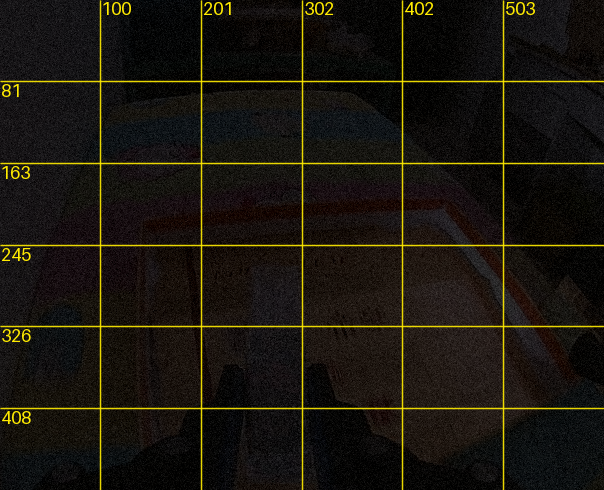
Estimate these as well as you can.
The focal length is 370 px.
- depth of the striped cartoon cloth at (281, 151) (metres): 0.463
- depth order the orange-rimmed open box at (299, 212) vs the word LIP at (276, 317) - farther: orange-rimmed open box
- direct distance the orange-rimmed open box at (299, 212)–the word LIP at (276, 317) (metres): 0.204
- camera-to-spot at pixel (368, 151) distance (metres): 0.502
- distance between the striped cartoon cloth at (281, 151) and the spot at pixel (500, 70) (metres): 1.997
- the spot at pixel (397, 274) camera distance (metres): 0.304
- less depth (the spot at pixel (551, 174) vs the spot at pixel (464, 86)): spot at pixel (551, 174)
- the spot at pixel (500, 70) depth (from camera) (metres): 1.753
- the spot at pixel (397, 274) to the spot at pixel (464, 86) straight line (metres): 2.261
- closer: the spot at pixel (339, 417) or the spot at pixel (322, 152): spot at pixel (339, 417)
